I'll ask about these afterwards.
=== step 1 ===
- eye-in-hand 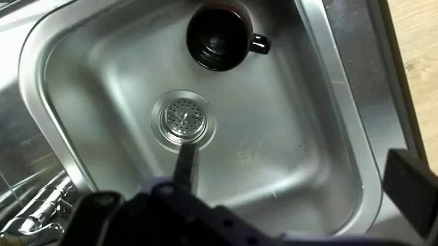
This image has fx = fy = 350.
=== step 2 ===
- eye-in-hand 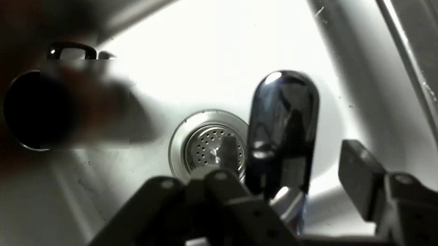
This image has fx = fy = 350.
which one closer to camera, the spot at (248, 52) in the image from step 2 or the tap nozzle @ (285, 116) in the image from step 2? the tap nozzle @ (285, 116) in the image from step 2
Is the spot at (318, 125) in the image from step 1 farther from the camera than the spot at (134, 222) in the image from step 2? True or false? true
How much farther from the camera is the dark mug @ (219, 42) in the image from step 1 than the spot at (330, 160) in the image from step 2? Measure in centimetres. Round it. 7 centimeters
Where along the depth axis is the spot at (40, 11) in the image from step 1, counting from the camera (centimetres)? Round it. approximately 44 centimeters
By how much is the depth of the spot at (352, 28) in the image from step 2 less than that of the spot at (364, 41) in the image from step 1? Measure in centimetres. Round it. 6 centimeters
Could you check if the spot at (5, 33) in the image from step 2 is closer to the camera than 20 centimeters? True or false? false
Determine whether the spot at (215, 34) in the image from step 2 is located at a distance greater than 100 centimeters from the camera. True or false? false
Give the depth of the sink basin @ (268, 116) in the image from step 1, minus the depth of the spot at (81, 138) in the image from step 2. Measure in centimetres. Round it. 23 centimeters
